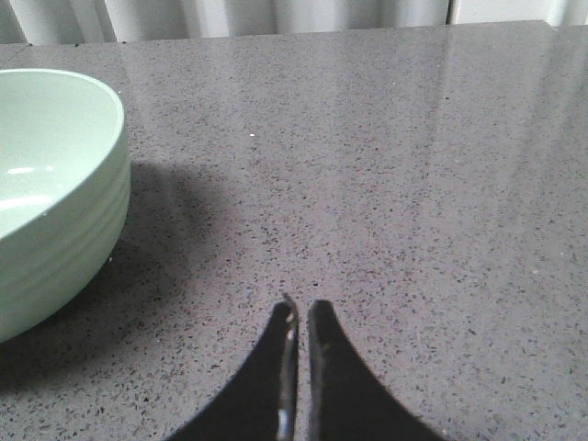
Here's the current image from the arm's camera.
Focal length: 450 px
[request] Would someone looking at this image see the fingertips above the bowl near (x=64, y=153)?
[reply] no
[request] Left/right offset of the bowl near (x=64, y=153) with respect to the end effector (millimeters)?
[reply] 158 mm left
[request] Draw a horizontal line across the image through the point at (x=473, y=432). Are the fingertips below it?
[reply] no
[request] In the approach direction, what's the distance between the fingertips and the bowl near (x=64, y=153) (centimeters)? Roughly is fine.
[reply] ~21 cm
